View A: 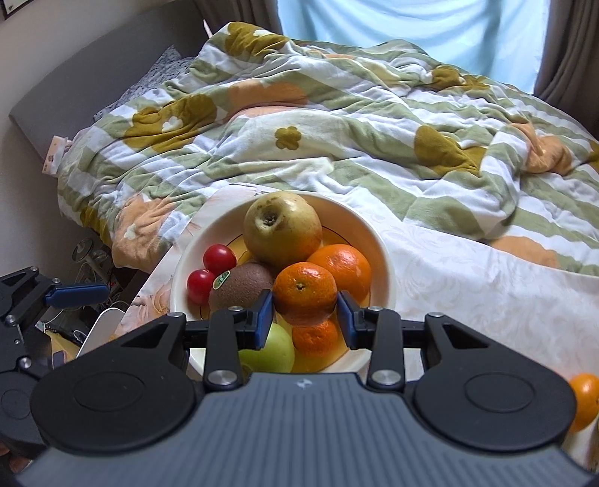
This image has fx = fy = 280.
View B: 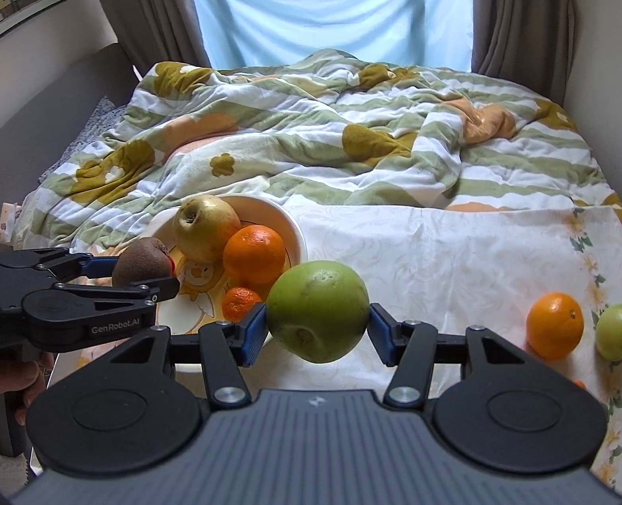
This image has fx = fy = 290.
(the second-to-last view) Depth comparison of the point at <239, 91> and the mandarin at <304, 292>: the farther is the point at <239, 91>.
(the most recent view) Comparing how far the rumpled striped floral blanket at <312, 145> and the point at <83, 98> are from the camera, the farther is the point at <83, 98>.
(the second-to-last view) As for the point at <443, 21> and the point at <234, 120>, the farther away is the point at <443, 21>.
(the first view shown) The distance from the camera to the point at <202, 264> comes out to 262 mm.
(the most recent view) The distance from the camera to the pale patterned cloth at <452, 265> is 260 mm.
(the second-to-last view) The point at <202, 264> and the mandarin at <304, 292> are 170 mm apart.
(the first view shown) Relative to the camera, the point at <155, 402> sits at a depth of 43 mm.
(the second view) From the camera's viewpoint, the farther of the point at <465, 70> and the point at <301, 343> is the point at <465, 70>.
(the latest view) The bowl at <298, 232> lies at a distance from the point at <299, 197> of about 338 mm.
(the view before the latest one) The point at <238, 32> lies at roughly 804 mm from the camera.
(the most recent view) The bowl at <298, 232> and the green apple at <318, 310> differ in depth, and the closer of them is the green apple.
